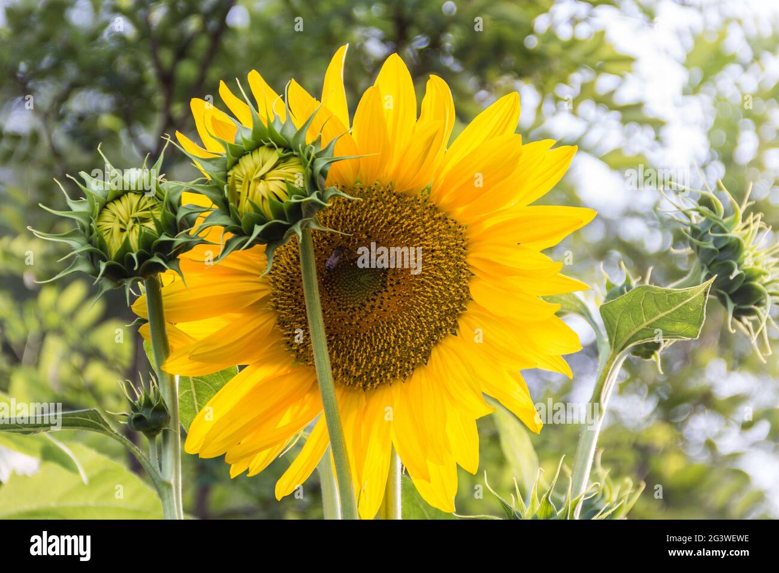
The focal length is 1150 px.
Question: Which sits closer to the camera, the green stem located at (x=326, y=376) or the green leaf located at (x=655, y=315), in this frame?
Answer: green stem

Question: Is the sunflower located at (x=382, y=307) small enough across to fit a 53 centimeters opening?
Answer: yep

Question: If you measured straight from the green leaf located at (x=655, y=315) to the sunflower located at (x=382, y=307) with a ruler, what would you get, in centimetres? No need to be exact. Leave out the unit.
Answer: 14

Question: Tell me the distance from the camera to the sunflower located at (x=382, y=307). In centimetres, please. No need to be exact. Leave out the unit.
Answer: 59

